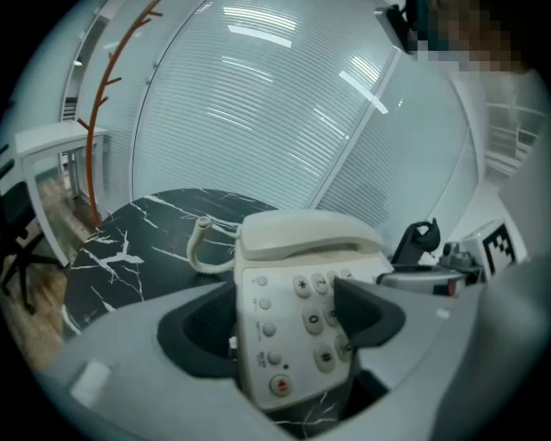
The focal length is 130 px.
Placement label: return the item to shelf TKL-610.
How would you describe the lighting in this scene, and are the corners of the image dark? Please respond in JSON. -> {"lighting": "bright indoor lighting", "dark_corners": true}
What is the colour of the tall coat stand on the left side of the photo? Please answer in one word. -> Brown
Tell me which of the spot at pixel column 215, row 160 and the spot at pixel column 266, row 325 is more distant from the lens. -> The spot at pixel column 215, row 160.
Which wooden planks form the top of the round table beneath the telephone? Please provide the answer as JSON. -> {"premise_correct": false, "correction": "The tabletop is not made of wooden planks; it has a dark, marble-like surface with white veins."}
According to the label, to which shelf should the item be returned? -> The item should be returned to shelf TKL-610.
Looking at this photo, what's the depth of the keys at pixel column 314, row 320? Round it. Say it as you would aloud. -> Eight centimetres.
